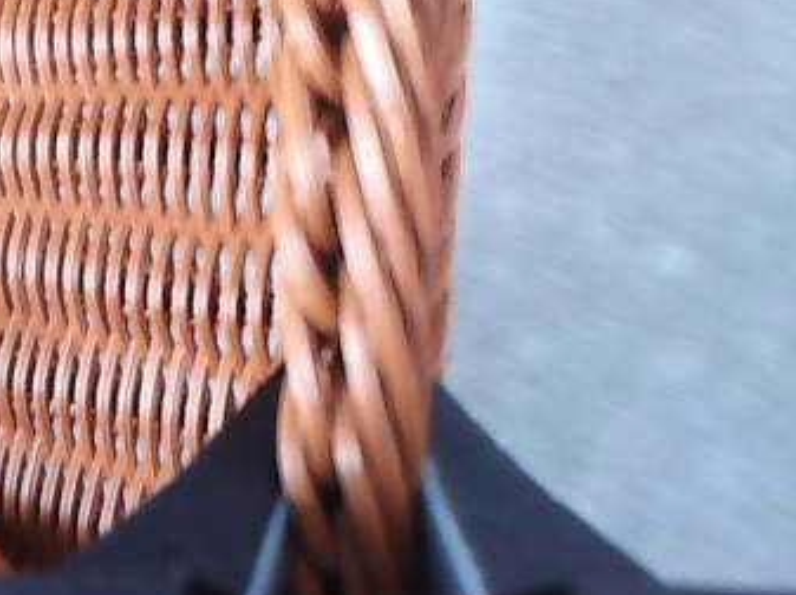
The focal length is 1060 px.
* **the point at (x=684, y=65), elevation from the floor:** 0 cm
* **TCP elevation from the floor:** 23 cm
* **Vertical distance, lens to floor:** 36 cm
